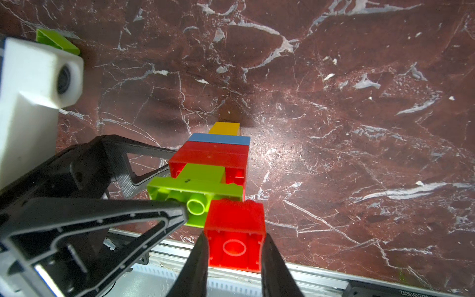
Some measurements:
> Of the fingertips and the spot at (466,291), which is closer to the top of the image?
the fingertips
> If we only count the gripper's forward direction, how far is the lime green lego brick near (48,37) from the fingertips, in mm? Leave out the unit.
156
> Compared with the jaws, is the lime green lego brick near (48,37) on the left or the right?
left
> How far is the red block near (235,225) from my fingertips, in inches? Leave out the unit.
0.5
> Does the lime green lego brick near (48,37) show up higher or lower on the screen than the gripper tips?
higher
